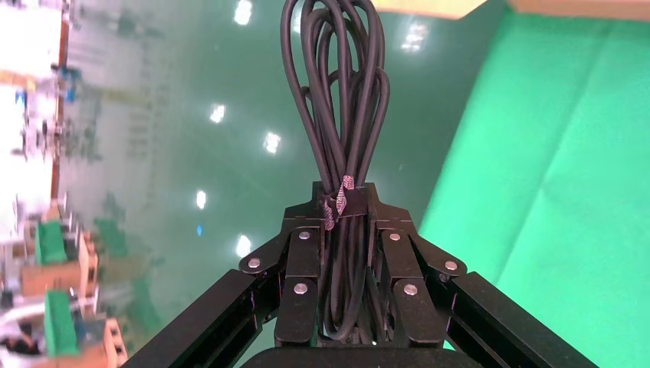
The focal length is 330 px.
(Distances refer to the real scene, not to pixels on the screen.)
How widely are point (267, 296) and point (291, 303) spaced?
2.2cm

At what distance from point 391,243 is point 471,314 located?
1.32 inches

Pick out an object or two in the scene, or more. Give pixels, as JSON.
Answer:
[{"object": "data cable", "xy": [337, 114]}]

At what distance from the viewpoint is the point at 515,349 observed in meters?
0.084

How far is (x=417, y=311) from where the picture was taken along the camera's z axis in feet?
0.289

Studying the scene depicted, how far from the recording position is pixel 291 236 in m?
0.123

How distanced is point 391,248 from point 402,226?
0.017m

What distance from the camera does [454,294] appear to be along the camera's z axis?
0.103 meters

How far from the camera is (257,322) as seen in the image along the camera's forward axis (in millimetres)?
107

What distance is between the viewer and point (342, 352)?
0.072 meters

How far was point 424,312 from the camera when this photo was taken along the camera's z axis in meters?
0.088

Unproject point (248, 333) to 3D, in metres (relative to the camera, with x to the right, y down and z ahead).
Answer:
(-0.024, 0.045, 0.102)

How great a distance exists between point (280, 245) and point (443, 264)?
56 millimetres

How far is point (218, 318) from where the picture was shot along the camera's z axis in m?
0.087

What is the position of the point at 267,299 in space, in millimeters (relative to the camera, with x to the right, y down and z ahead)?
(-19, 37, 110)

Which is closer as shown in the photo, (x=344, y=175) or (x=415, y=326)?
(x=415, y=326)
